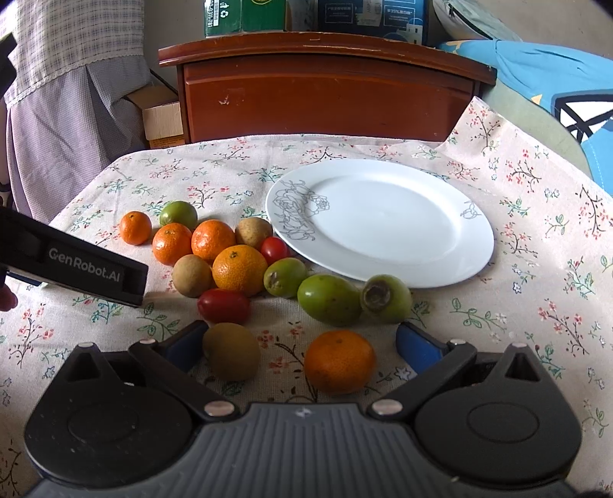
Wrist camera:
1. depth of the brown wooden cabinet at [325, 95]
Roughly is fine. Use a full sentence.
By my estimate, the brown wooden cabinet at [325, 95] is 35 cm from the camera.
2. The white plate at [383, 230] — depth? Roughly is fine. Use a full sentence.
The white plate at [383, 230] has a depth from the camera of 23 cm.
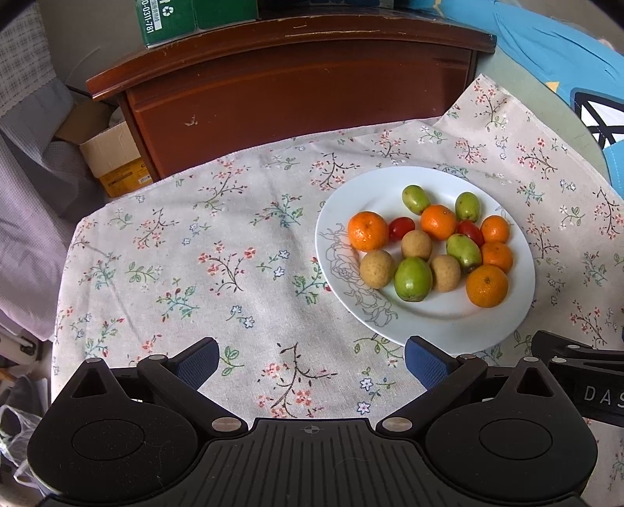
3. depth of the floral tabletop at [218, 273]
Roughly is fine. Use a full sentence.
By my estimate, the floral tabletop at [218, 273] is 25 cm from the camera.
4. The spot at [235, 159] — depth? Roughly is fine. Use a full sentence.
The spot at [235, 159] has a depth from the camera of 33 cm.
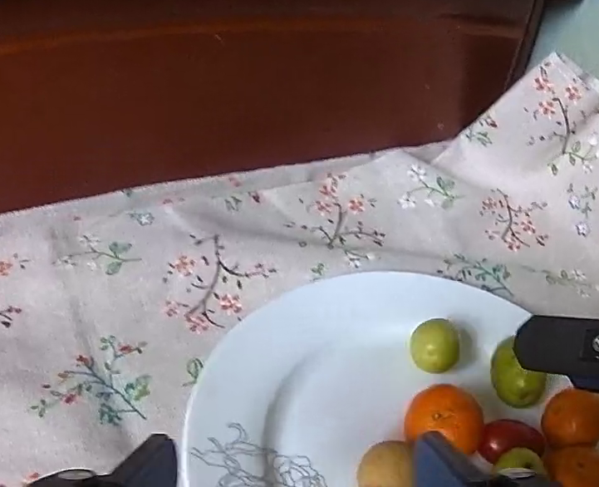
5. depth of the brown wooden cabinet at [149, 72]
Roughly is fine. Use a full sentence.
By my estimate, the brown wooden cabinet at [149, 72] is 29 cm from the camera.
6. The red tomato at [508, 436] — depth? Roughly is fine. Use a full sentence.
The red tomato at [508, 436] has a depth from the camera of 23 cm.
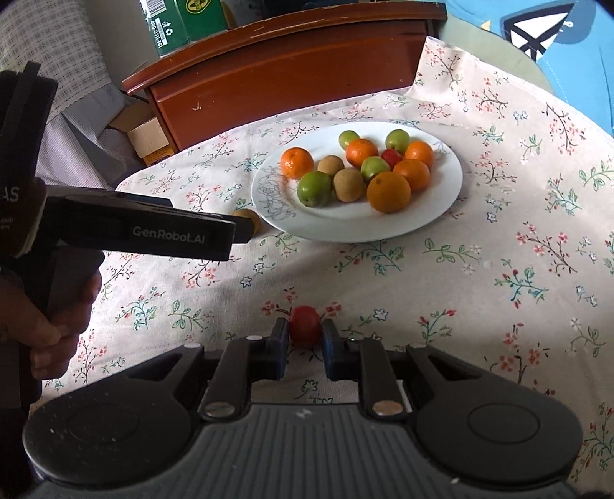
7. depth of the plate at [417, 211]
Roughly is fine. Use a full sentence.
By my estimate, the plate at [417, 211] is 21 cm from the camera.
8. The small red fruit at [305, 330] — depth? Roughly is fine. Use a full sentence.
The small red fruit at [305, 330] has a depth from the camera of 14 cm.
